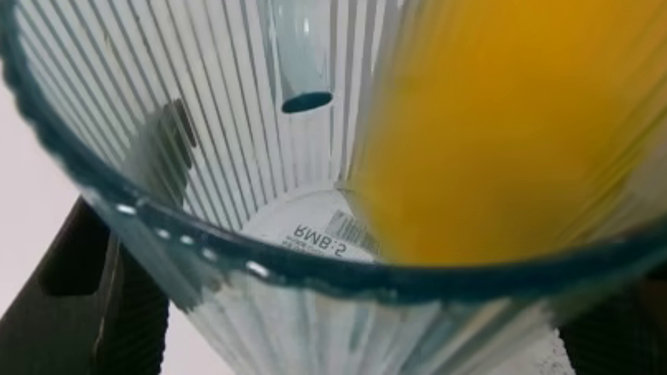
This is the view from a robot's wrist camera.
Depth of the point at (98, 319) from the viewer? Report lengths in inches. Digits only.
2.8
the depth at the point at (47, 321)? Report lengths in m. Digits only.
0.069
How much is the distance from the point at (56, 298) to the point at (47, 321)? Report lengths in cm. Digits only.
0.4
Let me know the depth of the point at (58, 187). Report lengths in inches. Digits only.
15.1
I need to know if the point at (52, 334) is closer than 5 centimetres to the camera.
no
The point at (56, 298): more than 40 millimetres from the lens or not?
yes
